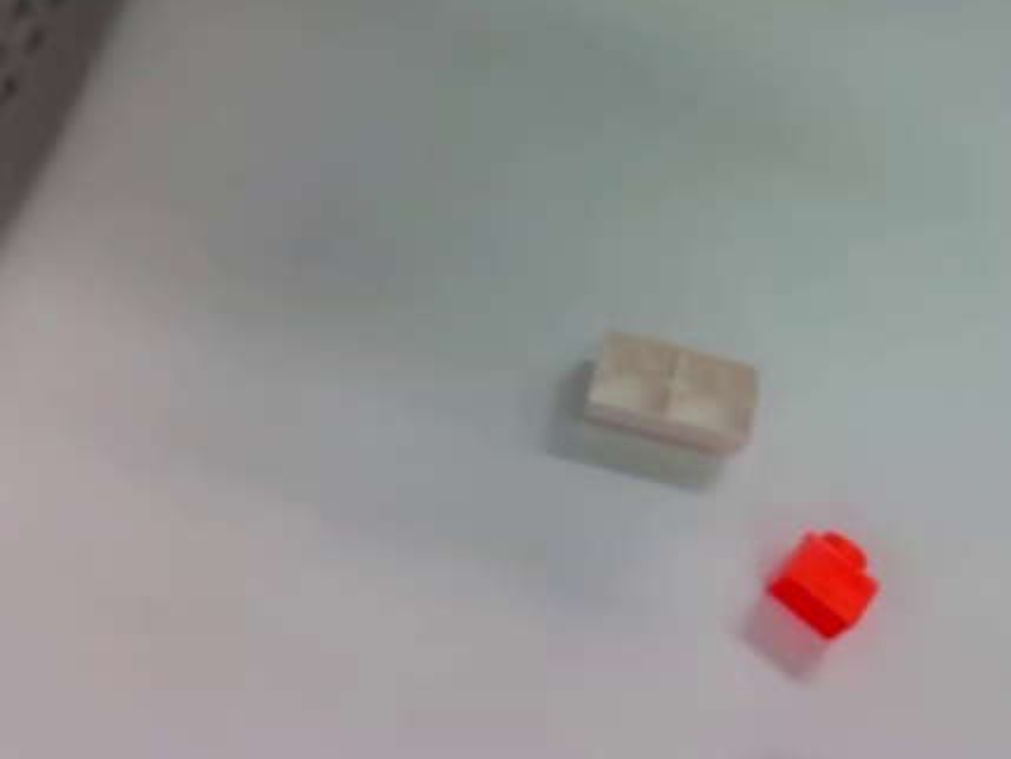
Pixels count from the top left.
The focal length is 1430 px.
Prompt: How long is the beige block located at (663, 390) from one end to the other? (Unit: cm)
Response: 3.0

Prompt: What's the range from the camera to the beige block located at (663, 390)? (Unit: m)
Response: 0.268

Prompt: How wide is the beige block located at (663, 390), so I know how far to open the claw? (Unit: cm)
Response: 1.7

